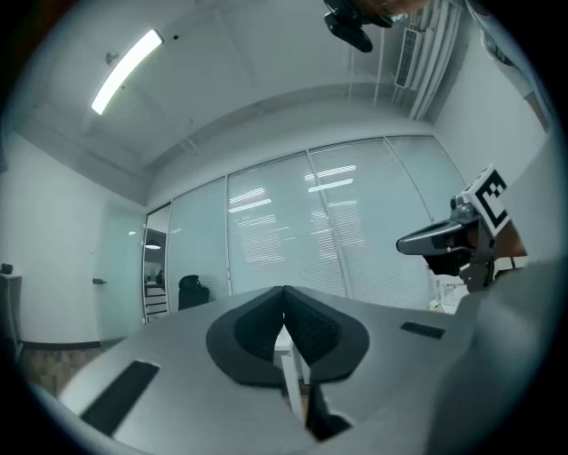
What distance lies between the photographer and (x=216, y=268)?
4.560 feet

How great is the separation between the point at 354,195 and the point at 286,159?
966mm

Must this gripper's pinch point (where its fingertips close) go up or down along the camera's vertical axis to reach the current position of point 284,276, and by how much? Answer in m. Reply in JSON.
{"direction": "down", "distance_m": 0.435}

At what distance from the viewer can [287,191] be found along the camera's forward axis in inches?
58.93

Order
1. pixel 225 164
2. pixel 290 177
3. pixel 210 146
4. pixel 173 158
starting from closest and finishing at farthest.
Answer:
pixel 290 177 < pixel 225 164 < pixel 210 146 < pixel 173 158

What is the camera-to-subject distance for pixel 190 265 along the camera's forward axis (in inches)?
58.27

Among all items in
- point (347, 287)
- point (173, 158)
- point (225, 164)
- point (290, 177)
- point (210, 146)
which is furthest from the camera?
point (173, 158)

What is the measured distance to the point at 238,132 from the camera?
2.010 m

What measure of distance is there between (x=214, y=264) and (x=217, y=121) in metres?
2.488

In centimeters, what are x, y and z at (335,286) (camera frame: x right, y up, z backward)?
(47.6, -55.6, -111.6)

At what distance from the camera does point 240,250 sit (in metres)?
1.394

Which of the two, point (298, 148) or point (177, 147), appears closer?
point (298, 148)

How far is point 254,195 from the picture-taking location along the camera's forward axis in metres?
1.566

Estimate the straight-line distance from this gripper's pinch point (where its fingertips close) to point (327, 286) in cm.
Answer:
120.3

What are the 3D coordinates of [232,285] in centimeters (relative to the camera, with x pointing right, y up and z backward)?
(-53.6, -63.4, -129.5)

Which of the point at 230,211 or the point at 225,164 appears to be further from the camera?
the point at 225,164

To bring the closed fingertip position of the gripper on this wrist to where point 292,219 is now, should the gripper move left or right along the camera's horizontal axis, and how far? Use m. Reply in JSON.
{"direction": "right", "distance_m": 0.082}

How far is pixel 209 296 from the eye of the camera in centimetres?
131.5

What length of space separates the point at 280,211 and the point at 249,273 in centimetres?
71.9

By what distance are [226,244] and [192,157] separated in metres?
2.017

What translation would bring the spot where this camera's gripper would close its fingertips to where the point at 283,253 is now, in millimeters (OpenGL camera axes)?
(-10, -223, -1190)

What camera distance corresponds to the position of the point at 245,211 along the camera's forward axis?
4.999 feet

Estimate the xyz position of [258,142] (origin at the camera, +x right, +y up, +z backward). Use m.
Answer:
(-0.381, 1.264, -1.828)

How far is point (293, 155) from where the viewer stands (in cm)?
164.1

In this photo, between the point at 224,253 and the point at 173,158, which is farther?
the point at 173,158

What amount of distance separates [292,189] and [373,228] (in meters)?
0.959

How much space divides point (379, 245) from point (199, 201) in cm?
230.9
